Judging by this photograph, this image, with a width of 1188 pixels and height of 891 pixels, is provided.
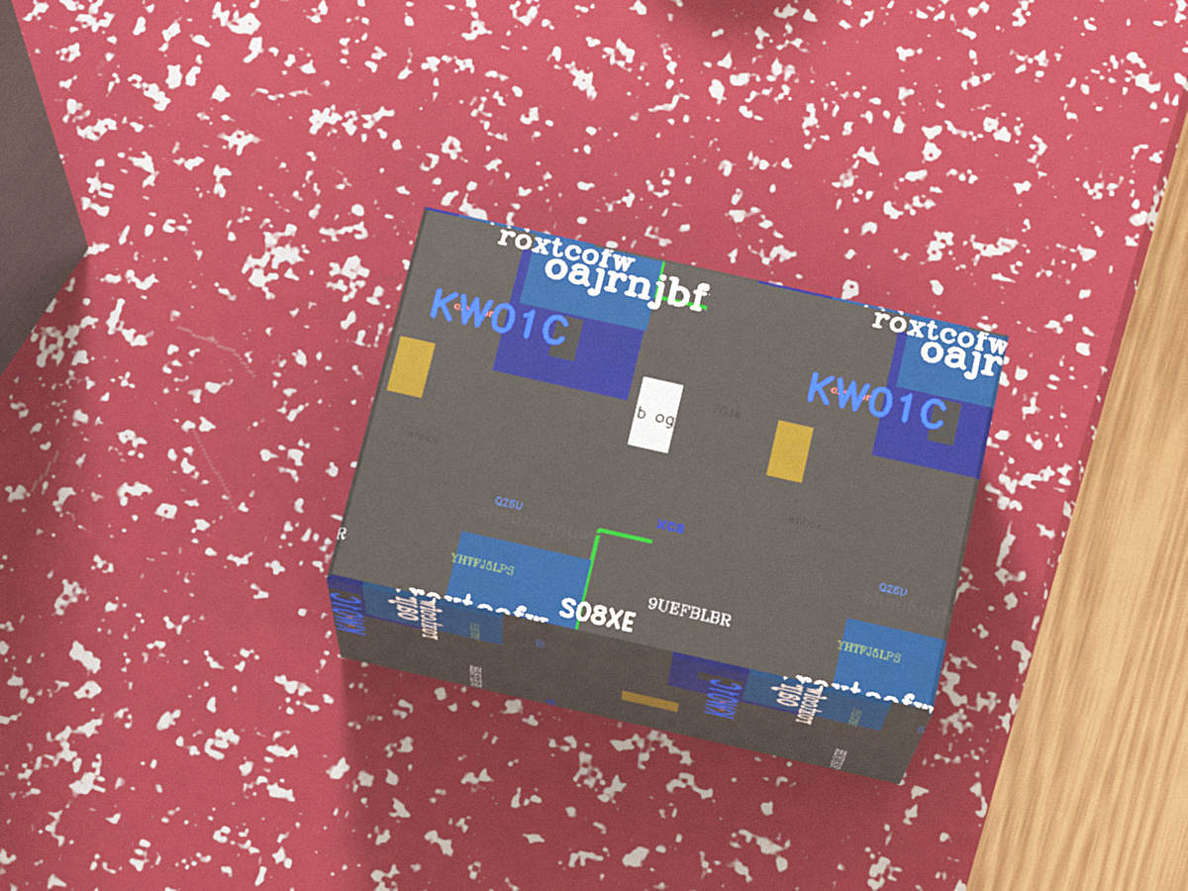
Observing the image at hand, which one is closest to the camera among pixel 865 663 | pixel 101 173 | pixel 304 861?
pixel 865 663

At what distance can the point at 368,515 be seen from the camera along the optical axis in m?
0.586

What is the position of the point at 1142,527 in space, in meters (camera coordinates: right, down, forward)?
(0.230, 0.034, 1.463)

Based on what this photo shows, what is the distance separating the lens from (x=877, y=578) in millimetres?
584

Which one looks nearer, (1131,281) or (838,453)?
(838,453)

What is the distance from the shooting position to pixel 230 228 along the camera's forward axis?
65.8 centimetres

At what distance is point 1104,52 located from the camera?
67.3 cm

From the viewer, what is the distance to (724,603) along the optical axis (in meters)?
0.582

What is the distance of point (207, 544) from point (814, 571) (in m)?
0.120

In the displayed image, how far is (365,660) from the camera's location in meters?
0.629

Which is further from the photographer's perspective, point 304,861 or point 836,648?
point 304,861

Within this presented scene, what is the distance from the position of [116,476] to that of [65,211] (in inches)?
1.95

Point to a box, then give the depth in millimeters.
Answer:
(665, 495), 588 millimeters

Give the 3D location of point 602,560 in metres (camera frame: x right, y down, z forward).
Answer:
(0.001, 0.019, 0.584)

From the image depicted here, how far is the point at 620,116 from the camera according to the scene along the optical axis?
2.187 feet

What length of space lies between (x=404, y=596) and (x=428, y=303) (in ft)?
0.171

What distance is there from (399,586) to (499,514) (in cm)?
2.1

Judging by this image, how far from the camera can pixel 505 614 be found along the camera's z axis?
1.907ft
